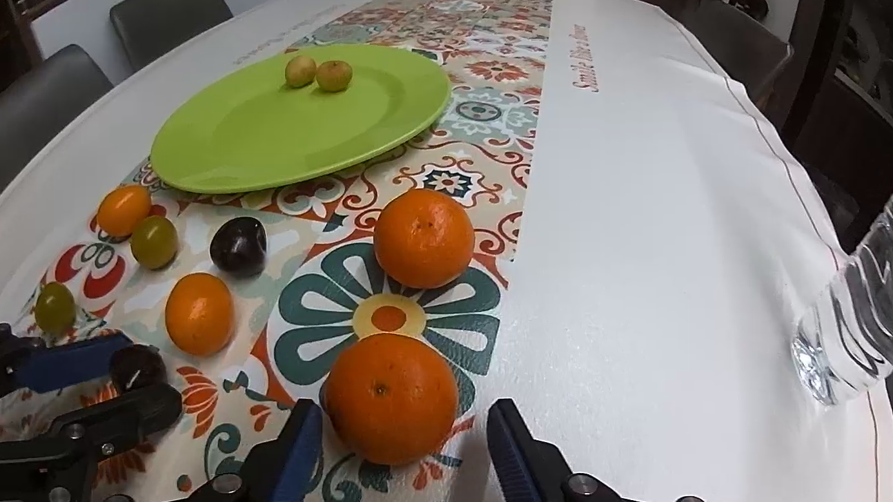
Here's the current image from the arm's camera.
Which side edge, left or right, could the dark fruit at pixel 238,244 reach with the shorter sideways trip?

left

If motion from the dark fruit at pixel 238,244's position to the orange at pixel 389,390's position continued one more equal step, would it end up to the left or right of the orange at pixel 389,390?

right

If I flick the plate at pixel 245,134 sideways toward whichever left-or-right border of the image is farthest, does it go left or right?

right

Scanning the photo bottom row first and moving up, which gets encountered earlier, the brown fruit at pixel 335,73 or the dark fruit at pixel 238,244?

the dark fruit

